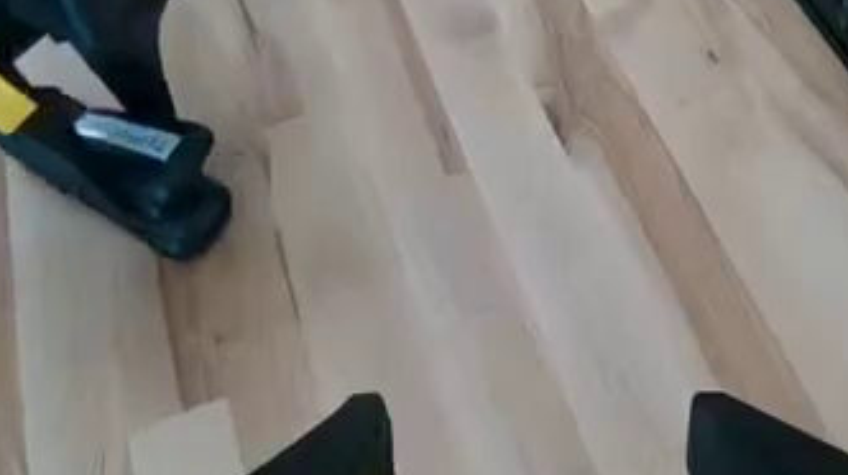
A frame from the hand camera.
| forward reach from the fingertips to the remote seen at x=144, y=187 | 25.6 cm. |
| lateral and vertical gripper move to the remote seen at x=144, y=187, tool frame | 15.1 cm to the left / 2.9 cm down. |
